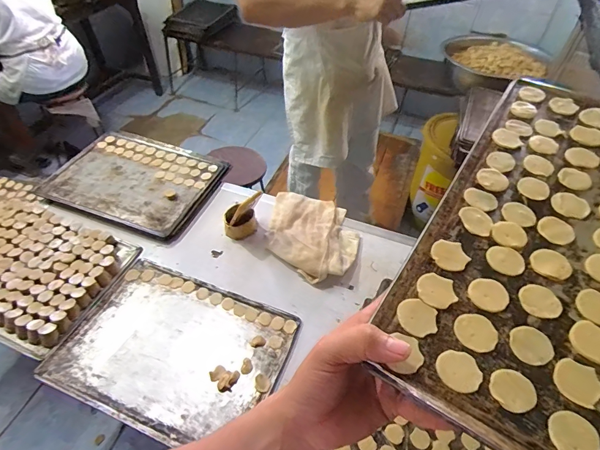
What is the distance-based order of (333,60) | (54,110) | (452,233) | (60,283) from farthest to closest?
1. (54,110)
2. (333,60)
3. (60,283)
4. (452,233)

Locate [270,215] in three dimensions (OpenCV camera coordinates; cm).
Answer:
(-8.9, -2.9, 110.6)

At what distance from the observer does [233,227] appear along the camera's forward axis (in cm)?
96.6

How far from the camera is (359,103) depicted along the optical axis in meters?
1.194

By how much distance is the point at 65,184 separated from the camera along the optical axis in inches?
43.22

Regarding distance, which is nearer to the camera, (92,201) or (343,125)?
(92,201)

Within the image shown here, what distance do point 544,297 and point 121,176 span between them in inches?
43.94

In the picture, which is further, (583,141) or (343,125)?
(343,125)

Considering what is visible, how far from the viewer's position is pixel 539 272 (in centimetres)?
31.8

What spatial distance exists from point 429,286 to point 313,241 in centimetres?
61.9

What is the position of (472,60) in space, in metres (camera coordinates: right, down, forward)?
(1.053, -1.001, 2.236)

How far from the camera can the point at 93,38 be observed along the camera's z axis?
7.732ft

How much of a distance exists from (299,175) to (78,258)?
2.799 ft

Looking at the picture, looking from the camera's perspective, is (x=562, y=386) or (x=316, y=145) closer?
(x=562, y=386)

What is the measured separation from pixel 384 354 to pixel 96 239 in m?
0.885

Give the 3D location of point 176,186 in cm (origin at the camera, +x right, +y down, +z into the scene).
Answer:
(-36.4, -11.2, 107.9)

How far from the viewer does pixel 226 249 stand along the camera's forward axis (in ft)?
3.188

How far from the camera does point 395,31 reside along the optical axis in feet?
8.224

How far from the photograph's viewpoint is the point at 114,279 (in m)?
0.885

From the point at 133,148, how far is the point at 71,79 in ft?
3.605

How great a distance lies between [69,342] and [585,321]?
89.0cm

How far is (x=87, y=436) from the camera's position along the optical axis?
1349 millimetres

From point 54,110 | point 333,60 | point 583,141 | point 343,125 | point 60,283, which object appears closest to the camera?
point 583,141
